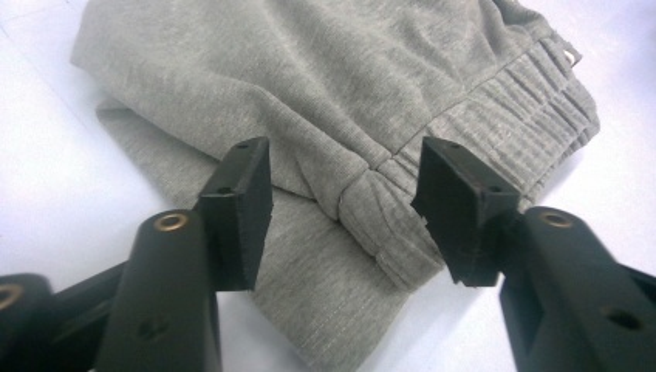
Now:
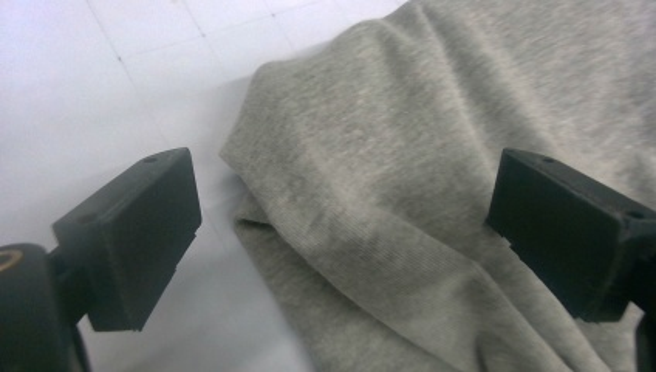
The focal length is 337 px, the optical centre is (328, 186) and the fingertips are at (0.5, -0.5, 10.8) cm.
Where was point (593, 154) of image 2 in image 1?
[370, 16]
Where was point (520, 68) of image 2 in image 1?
out of view
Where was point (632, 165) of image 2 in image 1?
[401, 18]
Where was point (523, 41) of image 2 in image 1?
out of view
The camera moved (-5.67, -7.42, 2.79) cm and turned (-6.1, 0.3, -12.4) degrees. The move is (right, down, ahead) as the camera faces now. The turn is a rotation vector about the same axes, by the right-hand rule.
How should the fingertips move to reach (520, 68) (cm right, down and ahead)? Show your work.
In image 1: out of view, so can't triangulate
Estimated depth ≈ 11.7 cm
Right of the camera = (x - centre x) × depth / focal length = (520 - 328) × 11.7 / 337 = 6.7 cm
Down from the camera = (y - centre y) × depth / focal length = (68 - 186) × 11.7 / 337 = -4.1 cm
From the fingertips = (right, down, depth) - fingertips = (6.7, -4.1, 11.7) - (0.5, -0.5, 10.8) = (6.2, -3.6, 0.9) cm
Would the fingertips close on that exact spot? no
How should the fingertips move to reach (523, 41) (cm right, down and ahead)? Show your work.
In image 1: out of view, so can't triangulate
Estimated depth ≈ 12.0 cm
Right of the camera = (x - centre x) × depth / focal length = (523 - 328) × 12.0 / 337 = 6.9 cm
Down from the camera = (y - centre y) × depth / focal length = (41 - 186) × 12.0 / 337 = -5.2 cm
From the fingertips = (right, down, depth) - fingertips = (6.9, -5.2, 12.0) - (0.5, -0.5, 10.8) = (6.4, -4.7, 1.2) cm
Would the fingertips close on that exact spot? no
